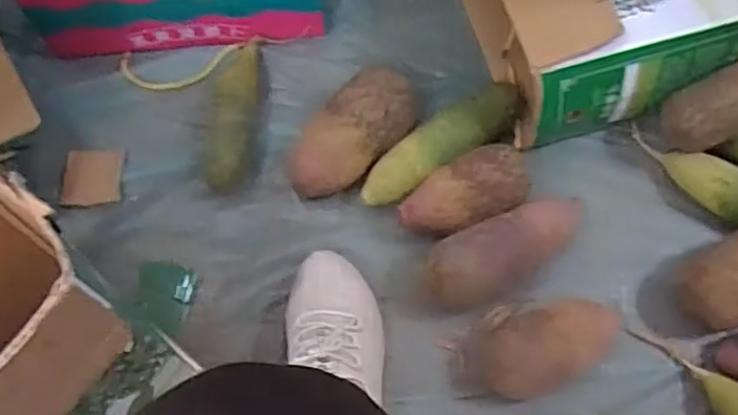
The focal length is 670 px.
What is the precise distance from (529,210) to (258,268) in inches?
11.60

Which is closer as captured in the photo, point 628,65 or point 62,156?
point 628,65

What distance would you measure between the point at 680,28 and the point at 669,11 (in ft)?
0.09

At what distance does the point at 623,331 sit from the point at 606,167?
0.19 meters

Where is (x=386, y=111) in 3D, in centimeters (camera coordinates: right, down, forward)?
(1.8, -10.1, 70.3)

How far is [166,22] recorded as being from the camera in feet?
2.57

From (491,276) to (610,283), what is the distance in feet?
0.52

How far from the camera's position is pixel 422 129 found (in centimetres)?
72.7

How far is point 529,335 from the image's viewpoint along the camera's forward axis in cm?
61.8

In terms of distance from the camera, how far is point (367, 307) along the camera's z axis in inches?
25.83

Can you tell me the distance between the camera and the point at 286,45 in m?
0.83

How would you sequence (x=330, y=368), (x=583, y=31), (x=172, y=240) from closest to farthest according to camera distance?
(x=330, y=368) → (x=583, y=31) → (x=172, y=240)

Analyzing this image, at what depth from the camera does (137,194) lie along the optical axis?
755mm

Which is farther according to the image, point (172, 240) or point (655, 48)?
point (172, 240)

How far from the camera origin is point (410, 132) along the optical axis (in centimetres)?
72.8

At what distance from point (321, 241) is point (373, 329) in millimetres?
124

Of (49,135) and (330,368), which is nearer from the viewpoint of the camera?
(330,368)

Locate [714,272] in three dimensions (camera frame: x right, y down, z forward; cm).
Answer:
(33.1, 6.3, 63.8)

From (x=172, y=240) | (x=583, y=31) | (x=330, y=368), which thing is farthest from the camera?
(x=172, y=240)

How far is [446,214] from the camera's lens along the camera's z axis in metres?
0.68

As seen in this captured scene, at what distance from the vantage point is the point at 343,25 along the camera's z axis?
85.6cm

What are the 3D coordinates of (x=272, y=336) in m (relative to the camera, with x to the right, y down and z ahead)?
(-0.099, 0.133, 0.683)

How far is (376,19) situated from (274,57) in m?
0.15
